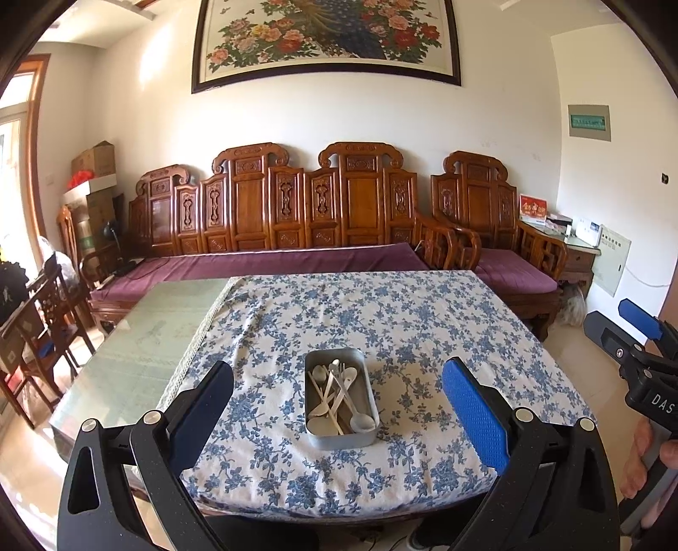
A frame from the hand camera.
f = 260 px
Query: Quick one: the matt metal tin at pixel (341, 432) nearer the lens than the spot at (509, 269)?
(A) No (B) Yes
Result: B
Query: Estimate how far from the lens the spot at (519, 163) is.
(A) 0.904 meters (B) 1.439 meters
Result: B
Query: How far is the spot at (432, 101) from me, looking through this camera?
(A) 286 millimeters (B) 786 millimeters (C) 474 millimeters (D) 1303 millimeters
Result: D
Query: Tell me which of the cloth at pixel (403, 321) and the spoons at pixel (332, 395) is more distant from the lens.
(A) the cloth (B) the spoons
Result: A
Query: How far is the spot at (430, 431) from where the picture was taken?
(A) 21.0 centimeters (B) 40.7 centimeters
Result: B
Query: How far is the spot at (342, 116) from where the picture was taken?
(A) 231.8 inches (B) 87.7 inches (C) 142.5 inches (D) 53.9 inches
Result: D
